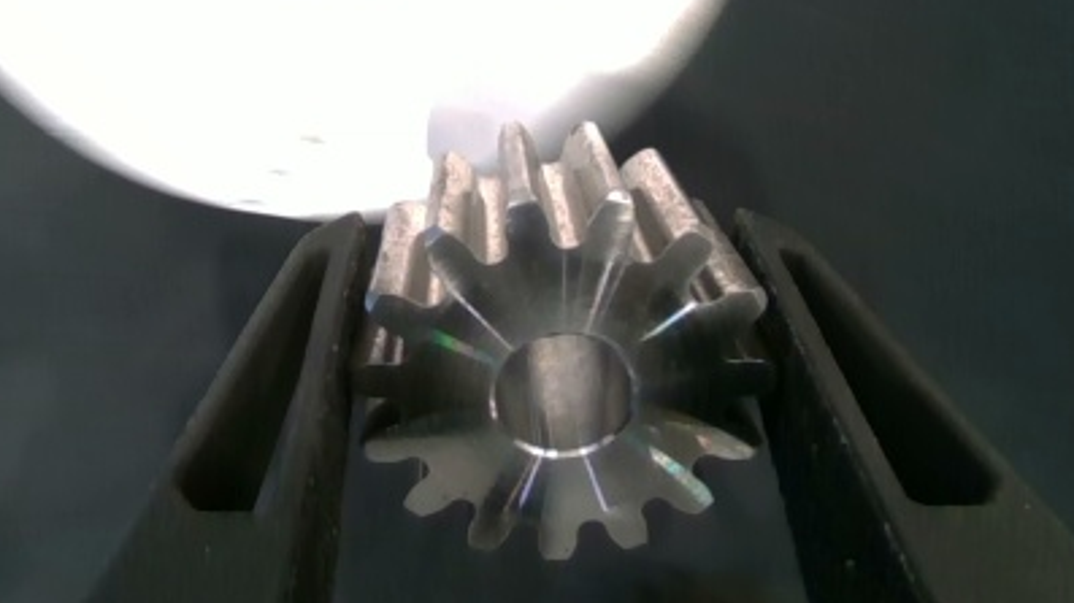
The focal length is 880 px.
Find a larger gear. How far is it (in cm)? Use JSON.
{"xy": [564, 366], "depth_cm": 10.3}
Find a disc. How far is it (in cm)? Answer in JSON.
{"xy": [269, 82], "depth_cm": 15.7}
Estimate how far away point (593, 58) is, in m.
0.15
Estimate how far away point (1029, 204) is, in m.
0.17
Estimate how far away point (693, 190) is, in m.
0.17
